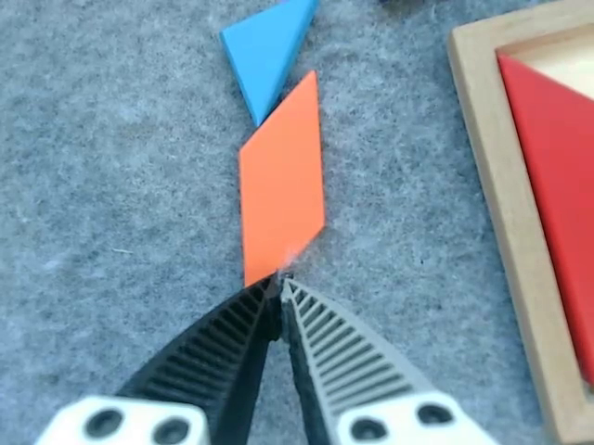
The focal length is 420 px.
Q1. Find the distance between pixel (399, 224) and the tray @ (487, 185).
A) 1.6 cm
B) 2.7 cm
A1. B)

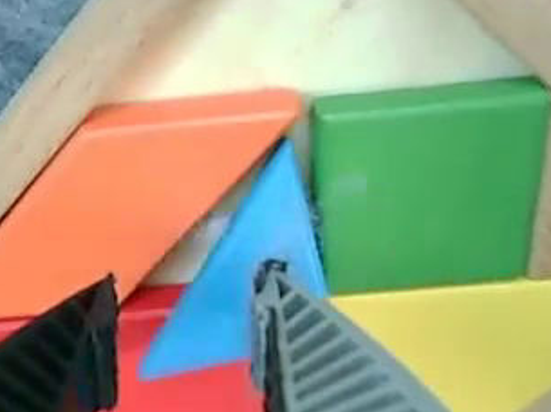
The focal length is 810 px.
Q2. Find the distance between the orange parallelogram @ (111, 201) and pixel (94, 317).
A) 5.0 cm
B) 2.2 cm
C) 3.3 cm
A2. B)

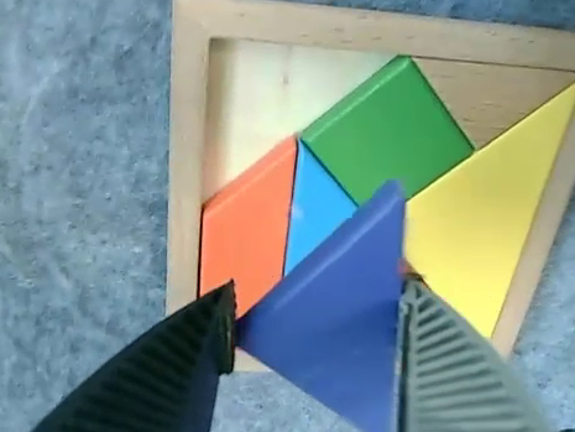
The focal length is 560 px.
Q3. Find the distance between the wooden tray @ (188, 149) and the blue triangle @ (329, 328).
A) 6.3 cm
B) 23.8 cm
C) 15.2 cm
D) 9.8 cm
A3. A)

